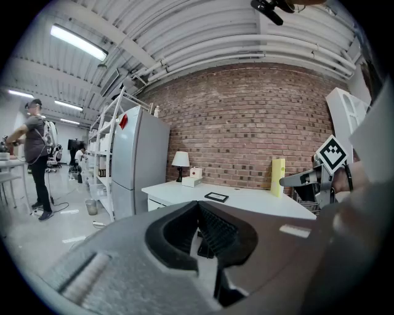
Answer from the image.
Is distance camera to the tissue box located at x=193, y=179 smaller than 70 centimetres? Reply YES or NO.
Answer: NO
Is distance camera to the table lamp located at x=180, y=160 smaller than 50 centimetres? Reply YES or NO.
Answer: NO
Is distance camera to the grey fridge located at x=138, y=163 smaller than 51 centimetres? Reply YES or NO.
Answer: NO
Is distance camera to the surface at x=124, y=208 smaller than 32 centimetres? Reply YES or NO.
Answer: NO
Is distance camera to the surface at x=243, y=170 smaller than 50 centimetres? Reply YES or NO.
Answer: NO
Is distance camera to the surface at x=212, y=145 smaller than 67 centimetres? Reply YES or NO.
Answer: NO
